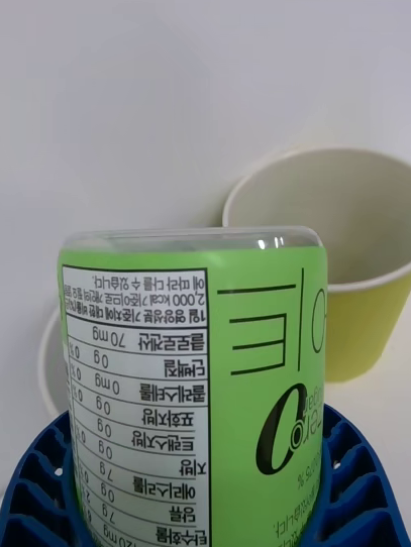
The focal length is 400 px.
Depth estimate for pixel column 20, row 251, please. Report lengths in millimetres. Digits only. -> 340
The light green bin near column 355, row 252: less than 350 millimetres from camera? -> No.
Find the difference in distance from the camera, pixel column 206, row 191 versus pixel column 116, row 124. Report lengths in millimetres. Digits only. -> 93
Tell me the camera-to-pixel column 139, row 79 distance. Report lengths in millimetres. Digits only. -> 324
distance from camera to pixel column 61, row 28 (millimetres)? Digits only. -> 275
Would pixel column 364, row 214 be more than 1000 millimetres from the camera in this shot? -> No.
